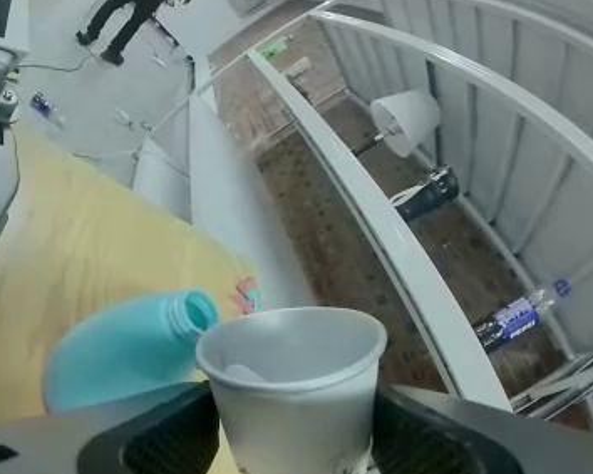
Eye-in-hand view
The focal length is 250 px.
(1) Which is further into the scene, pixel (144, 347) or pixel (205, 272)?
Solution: Of pixel (144, 347) and pixel (205, 272), the one sitting further away is pixel (205, 272).
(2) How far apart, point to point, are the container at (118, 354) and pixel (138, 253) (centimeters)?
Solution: Measured point to point, the container at (118, 354) and pixel (138, 253) are 20.4 centimeters apart.
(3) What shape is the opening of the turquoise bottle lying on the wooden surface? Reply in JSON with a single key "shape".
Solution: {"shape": "round"}
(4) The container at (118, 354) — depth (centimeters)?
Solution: Relative to the camera, the container at (118, 354) sits at a depth of 10.0 centimeters.
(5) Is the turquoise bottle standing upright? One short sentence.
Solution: No, it's lying on its side.
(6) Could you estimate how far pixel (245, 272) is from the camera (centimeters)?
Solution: The distance between the lens and pixel (245, 272) is 47.5 centimeters.
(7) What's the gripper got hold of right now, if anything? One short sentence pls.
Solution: It has a white cup between its fingers.
